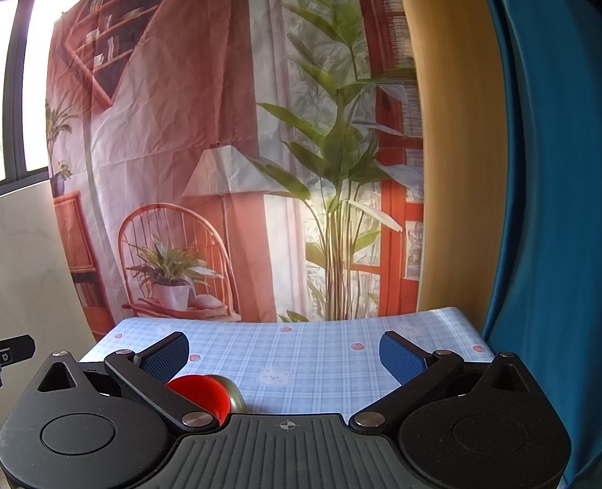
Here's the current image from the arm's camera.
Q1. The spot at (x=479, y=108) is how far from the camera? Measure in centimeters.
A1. Its depth is about 61.7 centimeters.

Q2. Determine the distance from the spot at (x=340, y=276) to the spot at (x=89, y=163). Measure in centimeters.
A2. Just about 87.9 centimeters.

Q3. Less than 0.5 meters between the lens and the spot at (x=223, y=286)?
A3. No

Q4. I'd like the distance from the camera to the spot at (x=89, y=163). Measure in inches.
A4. Somewhere near 30.3 inches.

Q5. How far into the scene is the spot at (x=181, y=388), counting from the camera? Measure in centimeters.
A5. Estimated at 40.2 centimeters.

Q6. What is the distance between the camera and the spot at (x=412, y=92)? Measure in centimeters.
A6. It's 59.5 centimeters away.

